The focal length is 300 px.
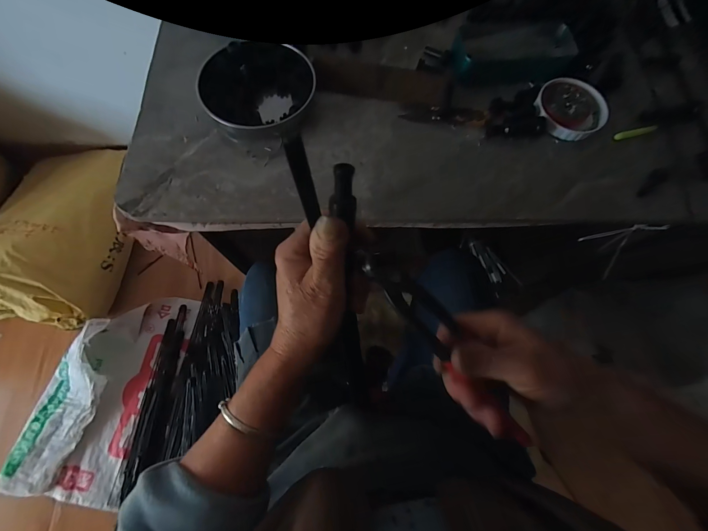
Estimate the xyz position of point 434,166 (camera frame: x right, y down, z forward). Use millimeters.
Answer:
(102, -124, 377)

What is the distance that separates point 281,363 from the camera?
0.223 meters

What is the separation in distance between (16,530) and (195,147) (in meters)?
1.415

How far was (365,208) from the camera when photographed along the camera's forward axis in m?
0.350

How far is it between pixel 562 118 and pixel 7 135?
1766 mm

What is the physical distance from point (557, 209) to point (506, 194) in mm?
61

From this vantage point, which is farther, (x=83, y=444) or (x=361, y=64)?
(x=83, y=444)

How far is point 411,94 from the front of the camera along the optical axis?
1.303 ft

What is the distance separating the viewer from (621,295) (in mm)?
807

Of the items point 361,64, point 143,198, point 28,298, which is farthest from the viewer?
point 28,298

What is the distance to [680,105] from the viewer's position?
41.0 cm

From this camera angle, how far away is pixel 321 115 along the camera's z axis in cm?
38.5

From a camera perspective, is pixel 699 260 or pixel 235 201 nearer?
pixel 235 201

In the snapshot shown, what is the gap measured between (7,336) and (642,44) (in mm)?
1796

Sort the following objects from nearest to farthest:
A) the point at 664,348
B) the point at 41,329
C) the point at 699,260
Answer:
1. the point at 699,260
2. the point at 664,348
3. the point at 41,329

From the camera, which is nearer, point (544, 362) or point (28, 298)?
point (544, 362)

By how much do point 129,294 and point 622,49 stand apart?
4.835 feet

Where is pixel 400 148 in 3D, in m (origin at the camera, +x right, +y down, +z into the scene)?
(0.058, -0.148, 0.379)

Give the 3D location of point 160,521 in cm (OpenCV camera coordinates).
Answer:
(-12.8, 17.0, 19.9)

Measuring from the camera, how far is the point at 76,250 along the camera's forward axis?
3.168ft

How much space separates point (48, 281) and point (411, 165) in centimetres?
113.3

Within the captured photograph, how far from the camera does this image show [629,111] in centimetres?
42.0

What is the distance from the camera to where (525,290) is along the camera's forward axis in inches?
40.47
